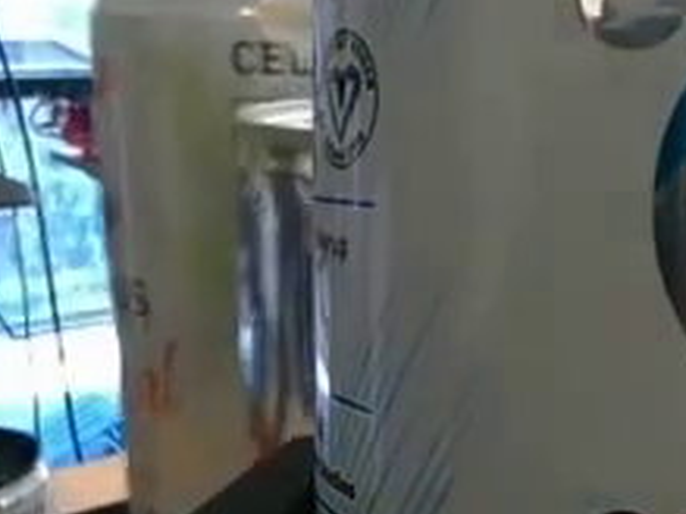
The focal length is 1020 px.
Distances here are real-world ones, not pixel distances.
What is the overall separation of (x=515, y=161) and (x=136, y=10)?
127 millimetres

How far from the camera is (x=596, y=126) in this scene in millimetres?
67

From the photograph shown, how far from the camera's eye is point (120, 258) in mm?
197

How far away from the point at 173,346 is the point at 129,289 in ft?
0.044

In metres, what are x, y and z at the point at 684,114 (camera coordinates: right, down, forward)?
(0.023, -0.010, 0.066)

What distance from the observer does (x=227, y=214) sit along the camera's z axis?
18.4cm

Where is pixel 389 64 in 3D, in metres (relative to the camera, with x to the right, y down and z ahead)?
(0.004, -0.014, 0.074)

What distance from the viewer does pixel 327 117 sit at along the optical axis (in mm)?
82

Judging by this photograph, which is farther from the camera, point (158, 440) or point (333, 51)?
point (158, 440)

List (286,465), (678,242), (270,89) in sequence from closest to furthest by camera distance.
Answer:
(678,242), (286,465), (270,89)

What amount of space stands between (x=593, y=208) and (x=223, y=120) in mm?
120

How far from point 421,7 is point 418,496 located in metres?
0.035

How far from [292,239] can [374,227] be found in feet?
0.235

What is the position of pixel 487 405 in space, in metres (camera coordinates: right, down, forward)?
(0.010, 0.011, 0.071)

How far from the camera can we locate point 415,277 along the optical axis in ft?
0.242

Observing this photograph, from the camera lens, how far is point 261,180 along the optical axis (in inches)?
5.85

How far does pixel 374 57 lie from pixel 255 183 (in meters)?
0.077

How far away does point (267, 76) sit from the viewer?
179mm

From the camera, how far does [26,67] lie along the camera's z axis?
11.075ft

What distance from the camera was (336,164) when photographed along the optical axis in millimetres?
80

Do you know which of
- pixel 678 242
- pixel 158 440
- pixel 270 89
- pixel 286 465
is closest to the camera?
pixel 678 242

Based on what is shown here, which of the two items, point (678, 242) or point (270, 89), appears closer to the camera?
point (678, 242)
